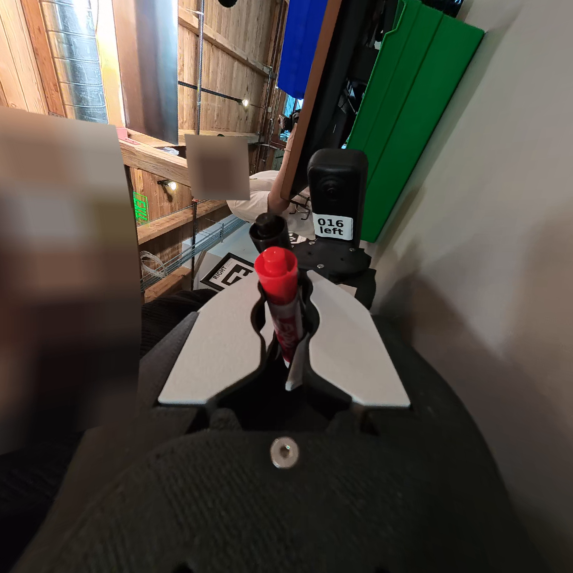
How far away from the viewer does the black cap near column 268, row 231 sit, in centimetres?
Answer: 12.4
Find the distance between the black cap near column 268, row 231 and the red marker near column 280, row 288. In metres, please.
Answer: 0.037
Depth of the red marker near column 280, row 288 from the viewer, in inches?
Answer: 4.0
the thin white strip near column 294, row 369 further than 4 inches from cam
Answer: Yes.
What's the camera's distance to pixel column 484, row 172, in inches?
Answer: 6.3
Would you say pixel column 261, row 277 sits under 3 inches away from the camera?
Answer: No.
